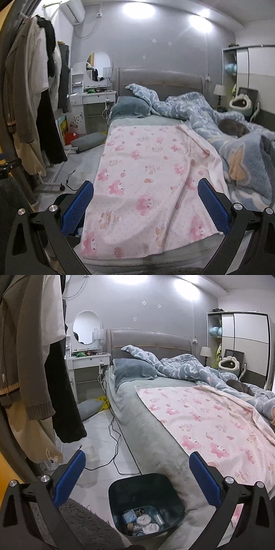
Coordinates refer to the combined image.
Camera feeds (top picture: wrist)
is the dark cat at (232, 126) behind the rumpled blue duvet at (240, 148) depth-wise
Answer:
Yes.
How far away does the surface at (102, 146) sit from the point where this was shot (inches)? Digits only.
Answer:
64.8
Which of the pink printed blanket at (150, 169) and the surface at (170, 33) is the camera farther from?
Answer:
surface at (170, 33)
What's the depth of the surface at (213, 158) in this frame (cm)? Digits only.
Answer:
40.7
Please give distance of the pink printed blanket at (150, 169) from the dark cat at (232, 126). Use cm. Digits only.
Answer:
76.1
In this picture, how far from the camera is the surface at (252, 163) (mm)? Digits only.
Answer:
195
